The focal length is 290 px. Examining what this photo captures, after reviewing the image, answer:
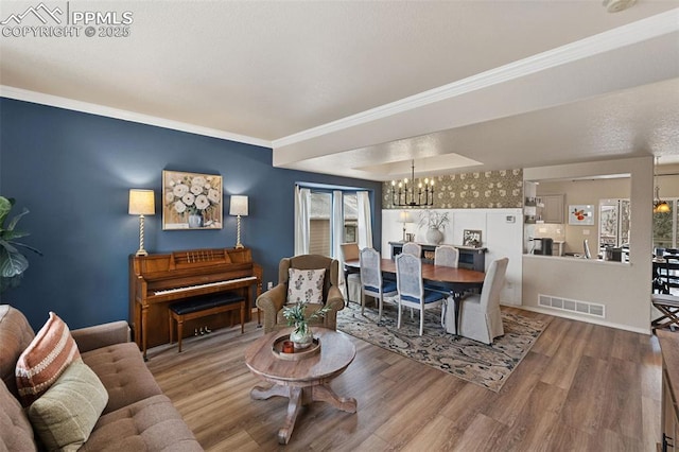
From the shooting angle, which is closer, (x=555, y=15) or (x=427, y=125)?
(x=555, y=15)

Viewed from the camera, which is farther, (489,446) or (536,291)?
(536,291)

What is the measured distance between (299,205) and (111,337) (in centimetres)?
356

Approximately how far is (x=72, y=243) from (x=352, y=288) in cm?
380

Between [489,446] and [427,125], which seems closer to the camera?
[489,446]

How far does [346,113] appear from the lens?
3.33 m

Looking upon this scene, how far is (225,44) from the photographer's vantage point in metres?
2.04

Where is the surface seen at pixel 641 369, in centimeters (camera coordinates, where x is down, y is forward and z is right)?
(145, 296, 304)

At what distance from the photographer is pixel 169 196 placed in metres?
3.68

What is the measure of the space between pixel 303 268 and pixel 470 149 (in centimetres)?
257

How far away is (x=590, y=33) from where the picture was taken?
185cm

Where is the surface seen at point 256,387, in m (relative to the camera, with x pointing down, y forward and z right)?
(1.38, 2.51, -0.71)

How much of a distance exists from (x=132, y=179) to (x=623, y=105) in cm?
473

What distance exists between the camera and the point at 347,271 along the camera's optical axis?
16.8 feet

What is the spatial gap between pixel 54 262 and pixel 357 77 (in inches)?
139

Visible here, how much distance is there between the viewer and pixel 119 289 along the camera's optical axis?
339 cm

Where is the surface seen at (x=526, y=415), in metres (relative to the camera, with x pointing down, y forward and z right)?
(1.47, 2.29, 1.46)

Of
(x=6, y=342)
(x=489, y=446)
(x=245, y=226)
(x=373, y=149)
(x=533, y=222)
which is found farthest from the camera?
(x=533, y=222)

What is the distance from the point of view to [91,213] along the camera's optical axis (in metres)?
3.22

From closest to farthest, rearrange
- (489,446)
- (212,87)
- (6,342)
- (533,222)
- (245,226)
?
(6,342) < (489,446) < (212,87) < (245,226) < (533,222)

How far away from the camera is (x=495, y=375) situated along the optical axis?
2855mm

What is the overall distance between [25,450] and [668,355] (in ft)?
9.33

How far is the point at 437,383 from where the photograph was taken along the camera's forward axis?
272 centimetres
